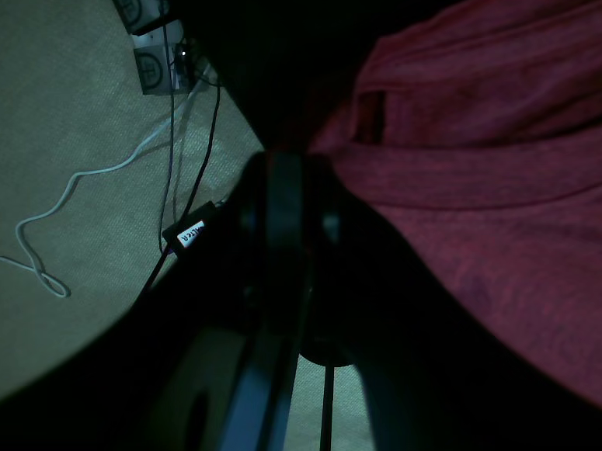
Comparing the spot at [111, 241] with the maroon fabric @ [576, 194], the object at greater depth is the spot at [111, 241].
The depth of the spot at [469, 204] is 177 mm.
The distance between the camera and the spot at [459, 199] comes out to 177 mm.
